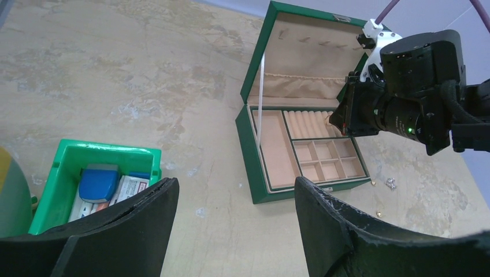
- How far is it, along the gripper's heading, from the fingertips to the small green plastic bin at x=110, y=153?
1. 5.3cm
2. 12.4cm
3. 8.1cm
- 2
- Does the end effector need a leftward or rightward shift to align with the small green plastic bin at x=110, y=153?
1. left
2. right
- 1
